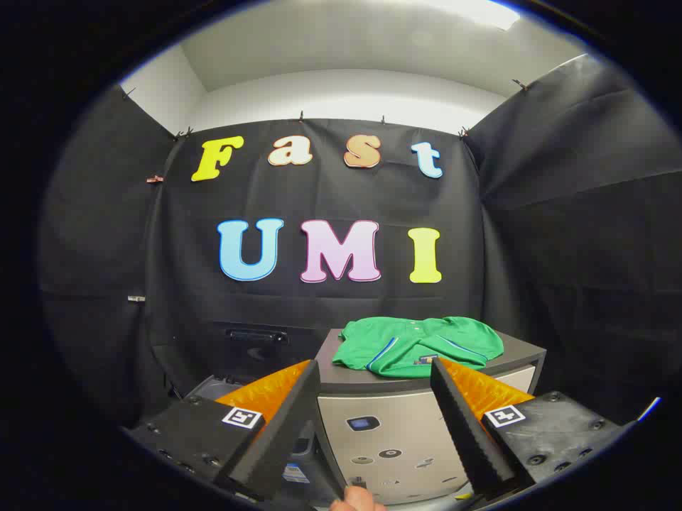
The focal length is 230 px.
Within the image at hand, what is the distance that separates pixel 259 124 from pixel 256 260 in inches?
39.85

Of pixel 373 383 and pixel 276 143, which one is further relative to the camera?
pixel 276 143

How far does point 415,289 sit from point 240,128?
1.541 meters

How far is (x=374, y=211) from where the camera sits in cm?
110.3

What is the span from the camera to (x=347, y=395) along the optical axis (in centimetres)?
25.8

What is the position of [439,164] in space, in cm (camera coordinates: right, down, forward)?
(54.6, -61.9, 116.8)

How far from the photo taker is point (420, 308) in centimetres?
100.9

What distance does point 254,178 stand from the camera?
111.7 cm

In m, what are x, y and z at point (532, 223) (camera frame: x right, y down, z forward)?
(0.775, -0.164, 0.713)

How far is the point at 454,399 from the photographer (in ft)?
0.256

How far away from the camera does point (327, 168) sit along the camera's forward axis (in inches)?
44.93

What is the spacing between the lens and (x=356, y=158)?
1.166m

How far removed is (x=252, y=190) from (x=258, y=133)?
0.487 metres

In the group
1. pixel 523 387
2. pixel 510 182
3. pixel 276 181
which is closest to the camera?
pixel 523 387

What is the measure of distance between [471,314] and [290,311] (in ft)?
2.839

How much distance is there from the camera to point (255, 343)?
0.603m

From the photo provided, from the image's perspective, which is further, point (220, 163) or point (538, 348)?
point (220, 163)

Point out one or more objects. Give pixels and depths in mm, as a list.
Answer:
- handle [257, 337]: 592 mm
- pale cabinet [386, 433]: 241 mm
- folded green garment [418, 343]: 348 mm
